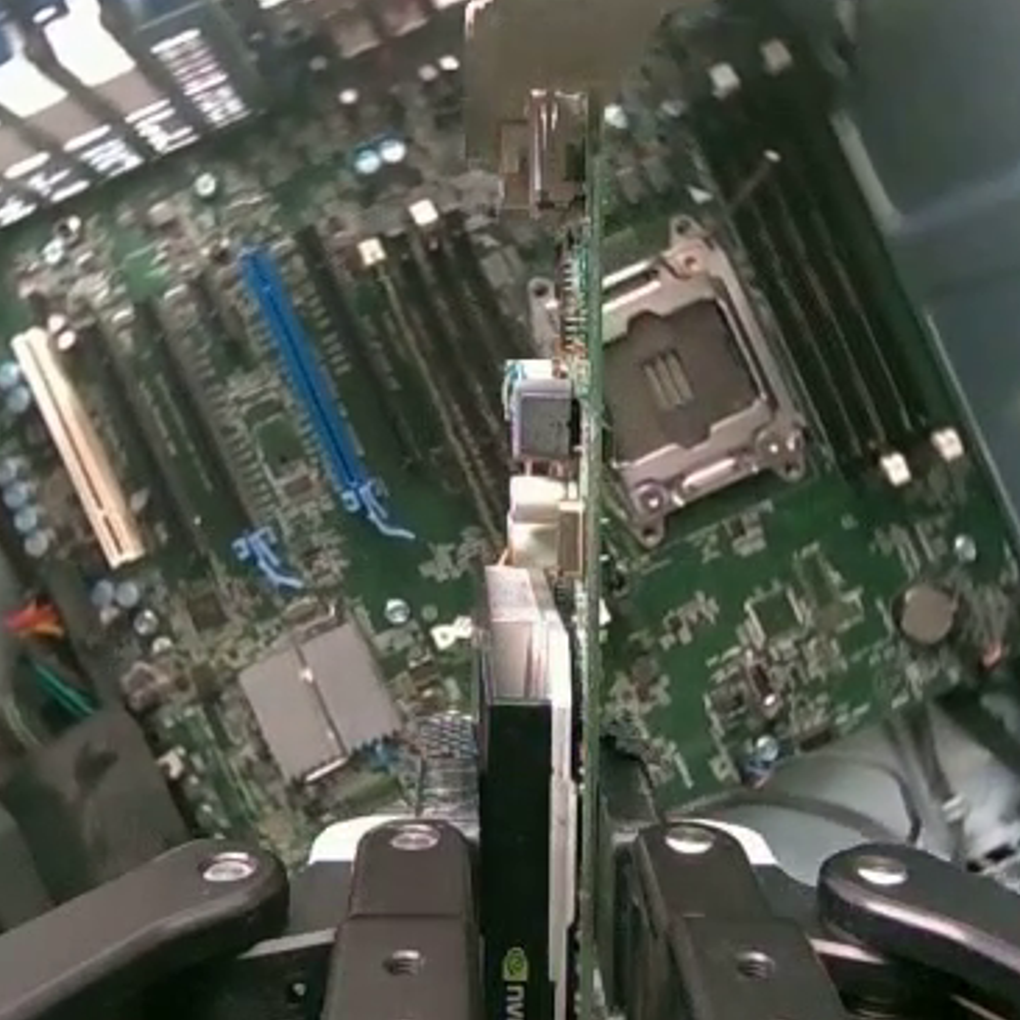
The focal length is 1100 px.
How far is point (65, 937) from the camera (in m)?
0.09
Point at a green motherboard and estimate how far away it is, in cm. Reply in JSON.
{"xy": [288, 313], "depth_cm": 38.0}
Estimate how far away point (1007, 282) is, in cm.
32.8
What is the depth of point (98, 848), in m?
0.30
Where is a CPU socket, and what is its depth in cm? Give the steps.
Location: (700, 411)
Edges: (627, 269), (726, 487)
Apparent size = √((726 − 627)² + (487 − 269)²) = 239 px
Actual size ≈ 8.5 cm
Depth = focal length × actual size ÷ apparent size = 1100 × 8.5 ÷ 239 = 39.1 cm
